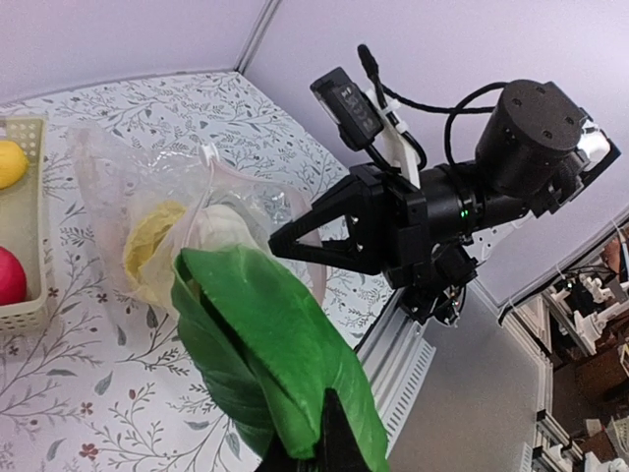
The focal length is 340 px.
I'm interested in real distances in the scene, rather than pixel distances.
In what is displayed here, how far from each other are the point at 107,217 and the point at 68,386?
19.1 centimetres

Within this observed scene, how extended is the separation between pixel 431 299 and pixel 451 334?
9.1 centimetres

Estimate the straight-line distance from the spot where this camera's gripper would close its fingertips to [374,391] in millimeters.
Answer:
412

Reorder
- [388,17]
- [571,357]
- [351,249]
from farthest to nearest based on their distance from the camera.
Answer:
[571,357], [388,17], [351,249]

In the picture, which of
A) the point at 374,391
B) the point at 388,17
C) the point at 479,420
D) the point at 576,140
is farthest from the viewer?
the point at 388,17

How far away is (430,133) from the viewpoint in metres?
0.729

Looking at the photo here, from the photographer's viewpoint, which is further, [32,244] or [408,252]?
[32,244]

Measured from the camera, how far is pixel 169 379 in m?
0.328

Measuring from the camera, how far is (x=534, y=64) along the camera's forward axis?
54.7 centimetres

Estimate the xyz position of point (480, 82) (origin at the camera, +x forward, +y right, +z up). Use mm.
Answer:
(629, 374, 331)

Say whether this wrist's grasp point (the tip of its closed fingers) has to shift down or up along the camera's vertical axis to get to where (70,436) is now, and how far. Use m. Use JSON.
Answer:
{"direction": "down", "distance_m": 0.151}

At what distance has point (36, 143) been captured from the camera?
0.356 m

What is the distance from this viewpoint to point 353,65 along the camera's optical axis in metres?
0.767

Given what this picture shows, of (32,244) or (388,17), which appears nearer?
(32,244)

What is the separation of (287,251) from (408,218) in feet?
0.299

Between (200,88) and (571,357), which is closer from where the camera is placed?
(200,88)

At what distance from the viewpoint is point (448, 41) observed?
627mm

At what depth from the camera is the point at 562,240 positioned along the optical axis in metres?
0.645

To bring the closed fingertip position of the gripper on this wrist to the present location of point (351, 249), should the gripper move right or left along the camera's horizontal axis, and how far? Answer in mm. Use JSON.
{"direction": "right", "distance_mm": 29}

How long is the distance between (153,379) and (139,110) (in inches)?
19.76

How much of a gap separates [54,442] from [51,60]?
0.624 metres

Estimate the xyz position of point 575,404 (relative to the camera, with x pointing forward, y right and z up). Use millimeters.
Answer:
(2153, 2455, -1607)

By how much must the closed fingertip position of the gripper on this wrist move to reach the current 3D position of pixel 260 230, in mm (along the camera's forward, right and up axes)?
(155, -38, 53)

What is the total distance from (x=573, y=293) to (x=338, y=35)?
3.994 ft

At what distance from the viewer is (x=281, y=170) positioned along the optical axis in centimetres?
67.8

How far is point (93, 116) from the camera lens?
501 millimetres

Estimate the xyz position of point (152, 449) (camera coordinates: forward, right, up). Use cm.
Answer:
(26.8, -16.3, -22.4)
